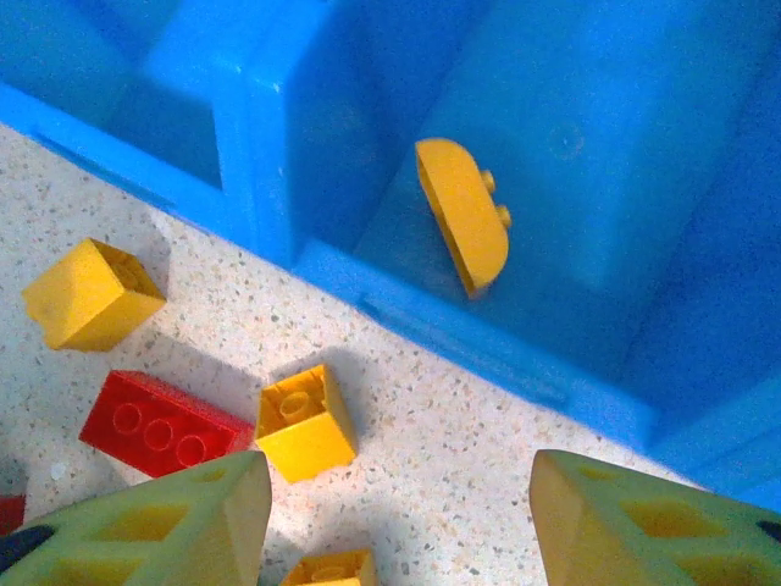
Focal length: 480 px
fingertip plane to the red lego seen at [148, 424] ... 3.4 inches
the red lego seen at [148, 424] lateral side ... left
